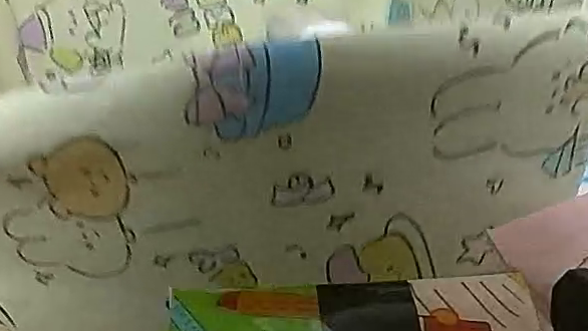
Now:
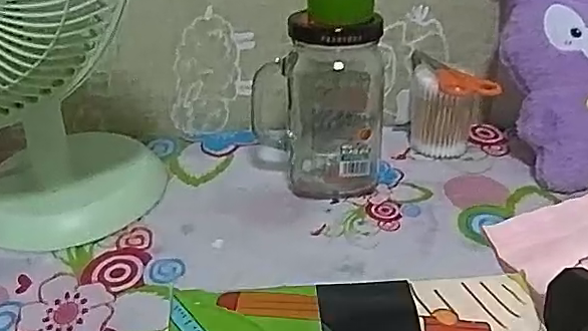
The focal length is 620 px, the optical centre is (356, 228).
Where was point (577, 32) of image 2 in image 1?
out of view
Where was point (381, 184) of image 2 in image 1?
out of view
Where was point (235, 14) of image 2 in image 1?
out of view
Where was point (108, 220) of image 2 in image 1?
out of view
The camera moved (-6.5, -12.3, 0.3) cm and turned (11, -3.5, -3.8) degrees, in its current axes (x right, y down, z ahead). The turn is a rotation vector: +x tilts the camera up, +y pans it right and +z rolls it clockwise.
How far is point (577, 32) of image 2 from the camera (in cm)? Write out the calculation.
Same point in image 1: out of view, so can't triangulate
Estimated depth ≈ 50.5 cm
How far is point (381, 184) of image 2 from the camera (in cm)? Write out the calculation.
Same point in image 1: out of view, so can't triangulate
Estimated depth ≈ 51.7 cm
